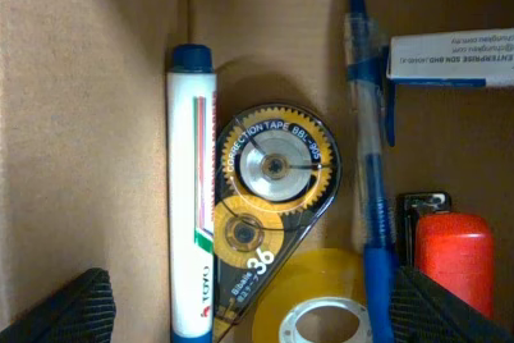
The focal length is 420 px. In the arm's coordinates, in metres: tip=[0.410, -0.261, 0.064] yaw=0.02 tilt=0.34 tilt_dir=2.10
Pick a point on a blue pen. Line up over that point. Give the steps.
Blue pen: pixel (365, 77)
Going straight down, the gripper lands at: (280, 210)
Gap right in the picture ≈ 0.028 m
Gap up in the picture ≈ 0.048 m
Picture right, in the arm's axes = (cos(yaw), sin(yaw)) = (cos(0.02), sin(0.02)) = (1.000, 0.020)
Picture up, in the arm's axes = (-sin(yaw), cos(yaw)) = (-0.020, 1.000)
Move = gap right × picture right + gap up × picture up = 0.028 × (1.000, 0.020) + 0.048 × (-0.020, 1.000) = (0.027, 0.049) m
Goal = tip + move = (0.410, -0.261) + (0.027, 0.049) = (0.437, -0.212) m
Distance to move = √(0.027² + 0.049²) = 0.056 m
Lined up before moving (within 0.02 m)? 0.056 ≥ 0.02, so no
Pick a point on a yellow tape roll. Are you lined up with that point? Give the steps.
Yellow tape roll: pixel (320, 275)
Going straight down, the gripper lands at: (280, 210)
Gap right in the picture ≈ 0.016 m
Gap up in the picture ≈ -0.024 m
Picture right, in the arm's axes = (cos(yaw), sin(yaw)) = (cos(0.02), sin(0.02)) = (1.000, 0.020)
Picture up, in the arm's axes = (-sin(yaw), cos(yaw)) = (-0.020, 1.000)
Move = gap right × picture right + gap up × picture up = 0.016 × (1.000, 0.020) + (-0.024) × (-0.020, 1.000) = (0.016, -0.024) m
Goal = tip + move = (0.410, -0.261) + (0.016, -0.024) = (0.426, -0.285) m
Distance to move = √(0.016² + (-0.024)²) = 0.029 m
Lined up (within 0.02 m)? 0.029 ≥ 0.02, so no
